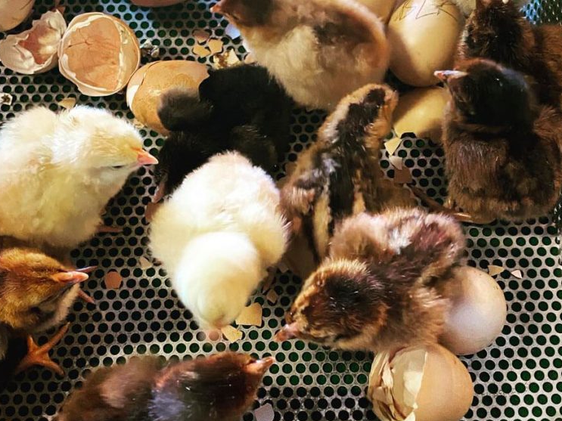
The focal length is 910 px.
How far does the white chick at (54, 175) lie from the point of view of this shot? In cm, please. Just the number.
41.1
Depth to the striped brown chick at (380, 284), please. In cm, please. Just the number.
38.6
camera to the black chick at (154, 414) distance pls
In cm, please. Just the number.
38.3
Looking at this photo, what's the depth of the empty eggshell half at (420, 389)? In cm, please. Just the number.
39.8
